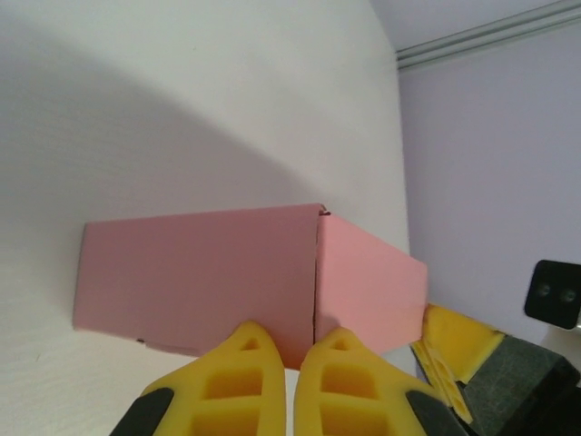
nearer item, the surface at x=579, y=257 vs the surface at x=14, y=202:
surface at x=14, y=202
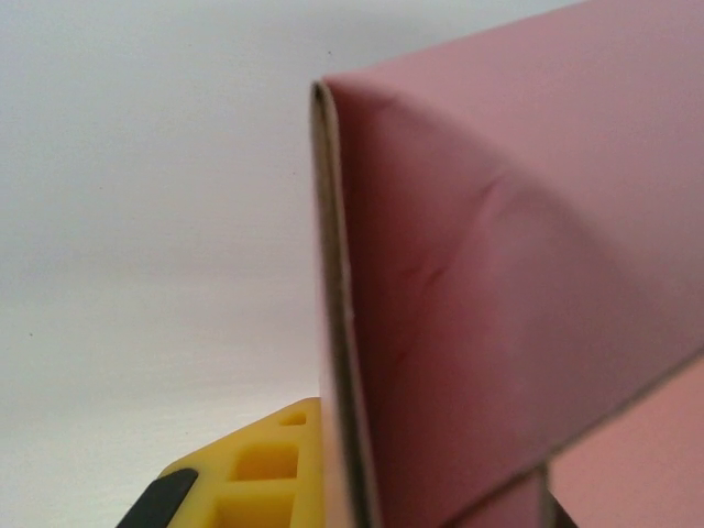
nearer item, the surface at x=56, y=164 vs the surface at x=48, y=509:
surface at x=48, y=509
